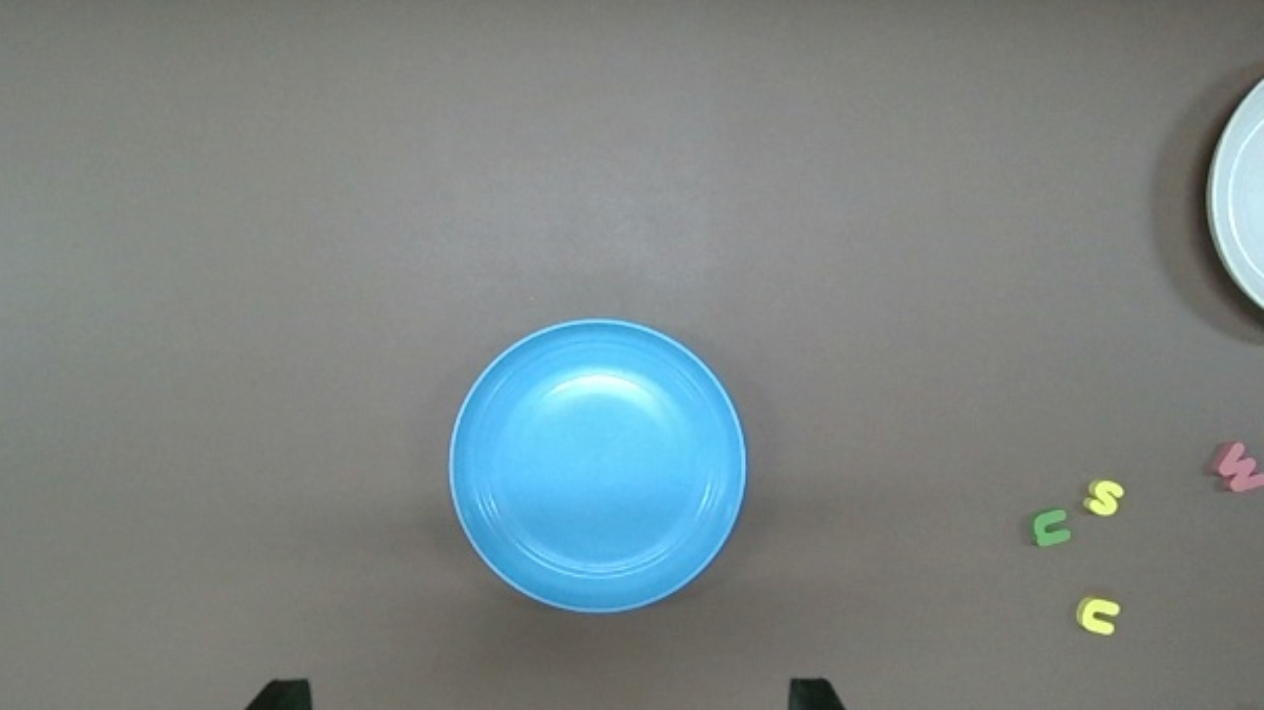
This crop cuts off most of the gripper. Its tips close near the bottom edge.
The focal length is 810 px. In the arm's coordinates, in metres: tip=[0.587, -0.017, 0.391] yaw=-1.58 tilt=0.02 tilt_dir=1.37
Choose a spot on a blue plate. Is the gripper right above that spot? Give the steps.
Blue plate: at (600, 444)
Going straight down, the gripper lands at: (599, 434)
Error right in the image ≈ 0.001 m
Error up in the image ≈ -0.007 m
Image right, in the arm's axes = (cos(yaw), sin(yaw)) = (cos(-1.58), sin(-1.58)) = (-0.009, -1.000)
Image up, in the arm's axes = (-sin(yaw), cos(yaw)) = (1.000, -0.009)
Move = error right × image right + error up × image up = 0.001 × (-0.009, -1.000) + (-0.007) × (1.000, -0.009) = (-0.007, -0.001) m
Target = tip + move = (0.587, -0.017) + (-0.007, -0.001) = (0.580, -0.018) m
Distance to move = √((-0.007)² + (-0.001)²) = 0.007 m
Lined up (within 0.02 m)? 0.007 < 0.02, so yes
